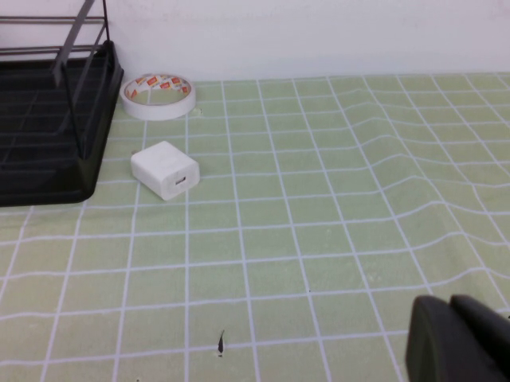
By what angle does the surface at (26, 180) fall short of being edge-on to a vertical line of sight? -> Roughly 26 deg
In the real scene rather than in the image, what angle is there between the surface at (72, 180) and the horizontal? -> Roughly 72 deg
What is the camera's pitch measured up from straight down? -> Roughly 50 deg
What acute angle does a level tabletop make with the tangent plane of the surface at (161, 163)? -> Roughly 2 deg
